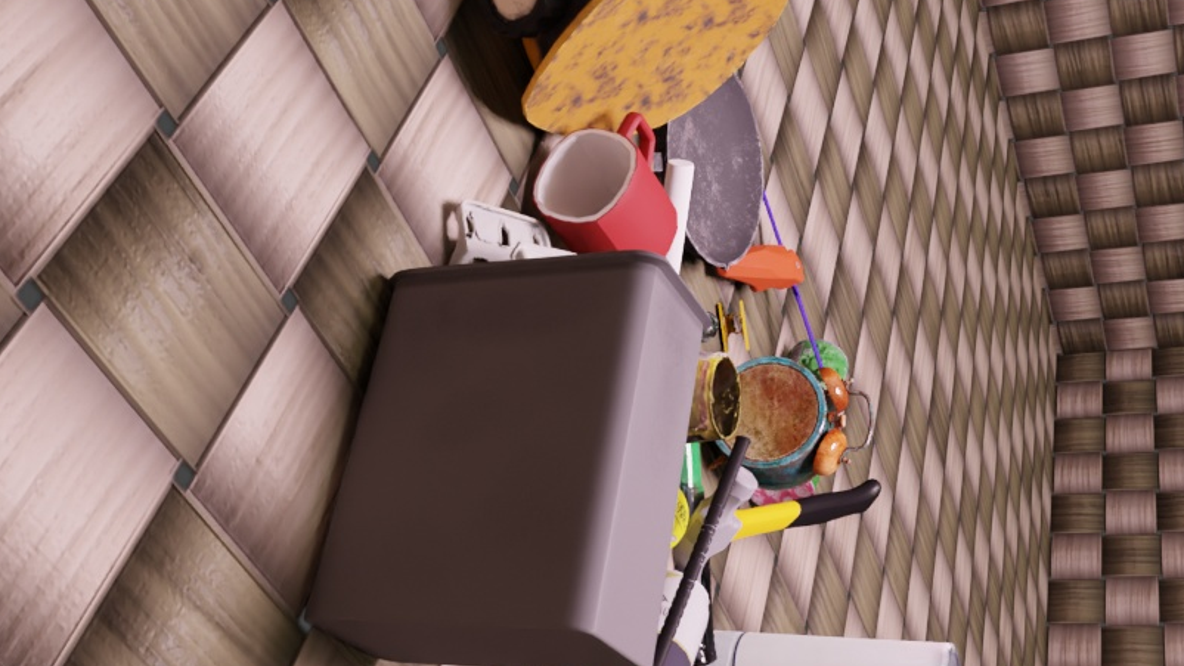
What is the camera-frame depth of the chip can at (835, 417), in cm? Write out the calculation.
Edges: (824, 339), (794, 499)
True size across the view ≈ 17.7 cm
Size in pixels = √((824 - 794)² + (499 - 339)²) = 163 px
Focal length ≈ 1350 px
Depth = focal length × true size / size in pixels = 1350 × 17.7 / 163 = 146.6 cm
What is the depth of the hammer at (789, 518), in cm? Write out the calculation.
Edges: (672, 543), (881, 483)
True size across the view ≈ 19.7 cm
Size in pixels = √((881 - 672)² + (543 - 483)²) = 217 px
Depth = focal length × true size / size in pixels = 1350 × 19.7 / 217 = 122.6 cm
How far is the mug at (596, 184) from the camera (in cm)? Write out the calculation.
Edges: (533, 204), (673, 205)
True size across the view ≈ 10.9 cm
Size in pixels = √((673 - 533)² + (205 - 204)²) = 140 px
Depth = focal length × true size / size in pixels = 1350 × 10.9 / 140 = 105.1 cm
